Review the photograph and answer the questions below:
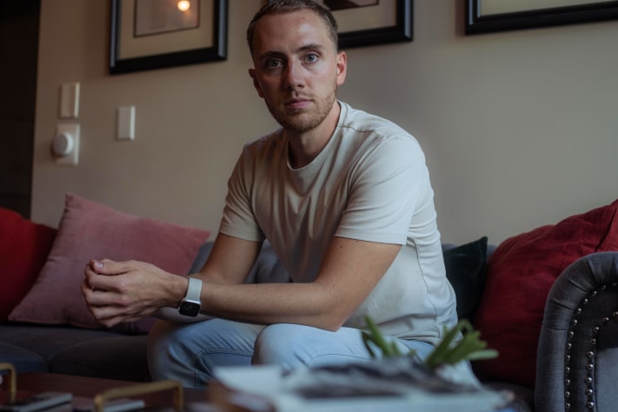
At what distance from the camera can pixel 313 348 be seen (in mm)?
1361

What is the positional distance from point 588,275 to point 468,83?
98 cm

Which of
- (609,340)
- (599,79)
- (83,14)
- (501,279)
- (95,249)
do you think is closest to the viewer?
(609,340)

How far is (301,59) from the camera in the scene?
168 centimetres

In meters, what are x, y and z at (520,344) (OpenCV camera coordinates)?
(0.47, 0.31, 1.61)

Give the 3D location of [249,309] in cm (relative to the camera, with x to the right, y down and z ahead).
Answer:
(-12, 20, 142)

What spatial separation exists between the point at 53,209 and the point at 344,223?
6.55ft

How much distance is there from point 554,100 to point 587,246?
0.59m

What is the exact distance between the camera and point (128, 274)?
55.5 inches

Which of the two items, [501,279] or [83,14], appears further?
[83,14]

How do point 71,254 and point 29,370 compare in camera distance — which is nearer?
point 29,370

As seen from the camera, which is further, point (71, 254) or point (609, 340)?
point (71, 254)

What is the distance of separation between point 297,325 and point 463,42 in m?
1.21

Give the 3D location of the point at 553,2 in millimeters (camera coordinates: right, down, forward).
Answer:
(700, -584, 2081)

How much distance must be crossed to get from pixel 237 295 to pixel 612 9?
134 cm

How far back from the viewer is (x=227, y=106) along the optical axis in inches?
105

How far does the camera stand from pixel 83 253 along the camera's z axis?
246 cm

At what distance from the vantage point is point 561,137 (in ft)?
6.81

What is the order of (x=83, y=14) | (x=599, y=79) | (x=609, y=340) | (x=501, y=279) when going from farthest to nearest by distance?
(x=83, y=14) > (x=599, y=79) > (x=501, y=279) > (x=609, y=340)

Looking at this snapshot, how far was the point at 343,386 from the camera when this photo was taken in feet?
2.15

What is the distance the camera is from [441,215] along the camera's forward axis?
2.23m

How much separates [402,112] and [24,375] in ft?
4.44

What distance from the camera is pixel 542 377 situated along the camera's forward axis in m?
1.40
